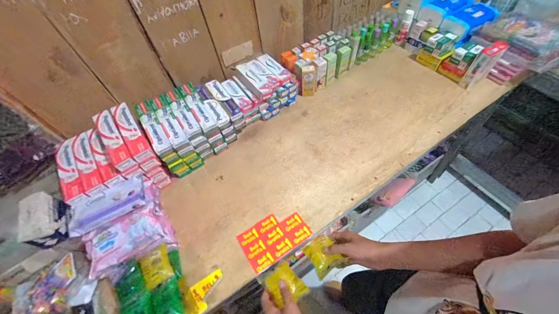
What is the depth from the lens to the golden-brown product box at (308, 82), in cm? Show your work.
Edge pixels: (308, 65), (308, 96)
Real span parallel to the image plane: about 11.5 cm
Span in pixels = 96 - 65 = 31 px
Focal length: about 250 px
Depth = focal length * real span / span in pixels = 250 * 11.5 / 31 = 92.7 cm
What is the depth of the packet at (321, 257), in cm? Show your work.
Edge pixels: (320, 235), (339, 267)
Real span parallel to the image plane: about 8.7 cm
Span in pixels = sqrt((339 - 320)^2 + (267 - 235)^2) = 37 px
Depth = focal length * real span / span in pixels = 250 * 8.7 / 37 = 58.8 cm
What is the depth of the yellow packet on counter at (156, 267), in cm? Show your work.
Edge pixels: (164, 244), (151, 290)
Real span parallel to the image plane: about 11.4 cm
Span in pixels = sqrt((164 - 151)^2 + (290 - 244)^2) = 48 px
Depth = focal length * real span / span in pixels = 250 * 11.4 / 48 = 59.4 cm
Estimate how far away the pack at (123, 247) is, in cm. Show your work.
Edge pixels: (87, 257), (167, 219)
Real span parallel to the image plane: about 21.5 cm
Span in pixels = sqrt((167 - 87)^2 + (257 - 219)^2) = 89 px
Depth = focal length * real span / span in pixels = 250 * 21.5 / 89 = 60.4 cm
